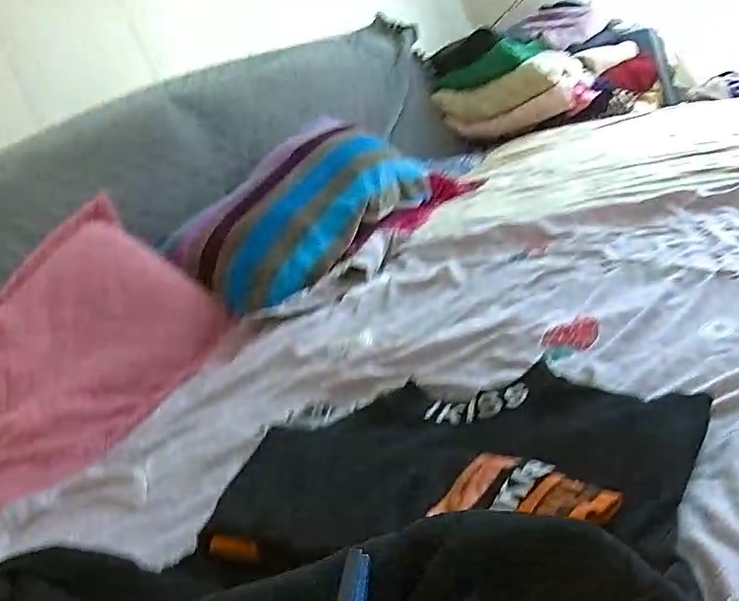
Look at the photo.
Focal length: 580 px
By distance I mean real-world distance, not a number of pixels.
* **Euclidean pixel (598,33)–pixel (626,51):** 14.6 centimeters.
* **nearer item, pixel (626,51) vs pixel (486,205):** Pixel (486,205).
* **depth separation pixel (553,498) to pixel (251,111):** 117.5 centimeters.
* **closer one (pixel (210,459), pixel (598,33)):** Pixel (210,459).
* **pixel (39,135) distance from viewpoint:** 116.7 centimeters.
